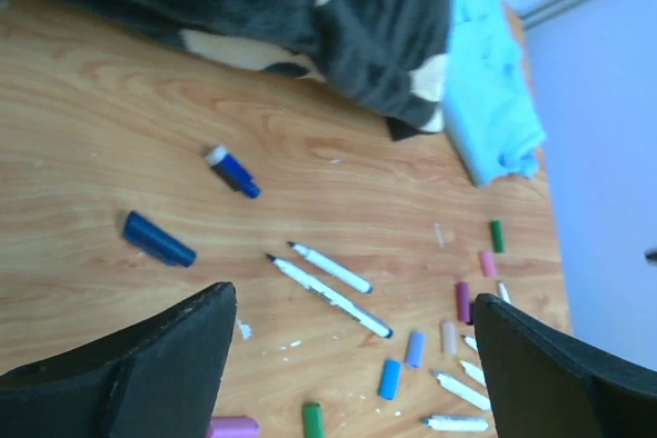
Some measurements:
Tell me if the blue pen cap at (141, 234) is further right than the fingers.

No.

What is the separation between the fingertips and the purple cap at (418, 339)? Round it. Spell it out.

Ten inches.

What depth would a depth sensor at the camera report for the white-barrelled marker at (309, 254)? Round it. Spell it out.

Twelve inches.

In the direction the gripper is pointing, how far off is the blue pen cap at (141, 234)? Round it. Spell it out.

Three inches.

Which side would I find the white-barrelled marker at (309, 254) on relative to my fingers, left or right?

Left.

